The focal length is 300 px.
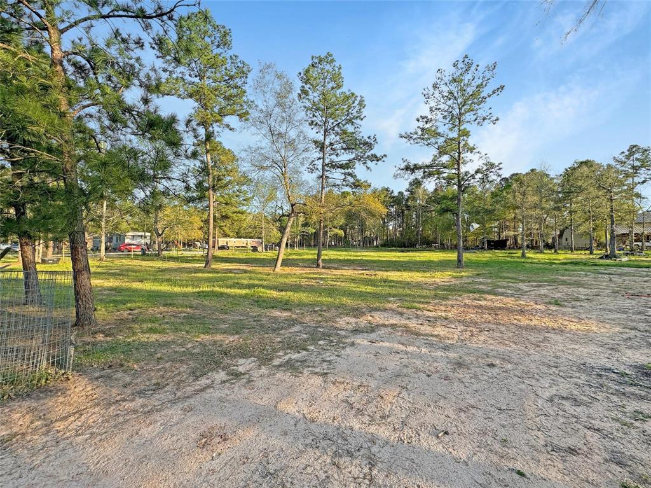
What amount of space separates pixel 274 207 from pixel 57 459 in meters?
21.7

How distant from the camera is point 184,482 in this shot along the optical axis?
5.98ft

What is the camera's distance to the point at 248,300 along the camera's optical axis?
780 centimetres

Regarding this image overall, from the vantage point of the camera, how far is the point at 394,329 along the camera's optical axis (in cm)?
521

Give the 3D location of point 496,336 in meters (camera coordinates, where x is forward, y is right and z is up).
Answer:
(4.86, 2.77, -1.49)

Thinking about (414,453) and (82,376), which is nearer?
(414,453)

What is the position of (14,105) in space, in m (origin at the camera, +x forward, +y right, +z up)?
(2.90, -3.01, 1.33)

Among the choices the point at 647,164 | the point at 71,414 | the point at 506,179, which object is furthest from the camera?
the point at 647,164

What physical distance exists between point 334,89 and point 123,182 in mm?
15400

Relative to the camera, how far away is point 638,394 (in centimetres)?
288

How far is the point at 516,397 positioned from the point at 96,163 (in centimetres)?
512

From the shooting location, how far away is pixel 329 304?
7391 mm

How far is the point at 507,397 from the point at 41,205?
6.44 metres

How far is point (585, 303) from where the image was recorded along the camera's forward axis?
7441 mm

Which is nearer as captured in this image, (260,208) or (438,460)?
(438,460)

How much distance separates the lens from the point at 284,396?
2875 millimetres

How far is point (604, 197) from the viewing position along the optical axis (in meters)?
23.8

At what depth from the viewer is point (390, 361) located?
12.4 ft

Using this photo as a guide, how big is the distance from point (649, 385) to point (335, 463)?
11.1 feet

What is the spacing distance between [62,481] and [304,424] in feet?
5.05

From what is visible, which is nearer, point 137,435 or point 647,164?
point 137,435

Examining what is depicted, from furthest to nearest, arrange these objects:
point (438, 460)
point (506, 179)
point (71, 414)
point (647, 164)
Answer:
1. point (647, 164)
2. point (506, 179)
3. point (71, 414)
4. point (438, 460)

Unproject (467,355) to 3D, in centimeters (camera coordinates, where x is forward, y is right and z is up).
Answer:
(396, 187, -148)
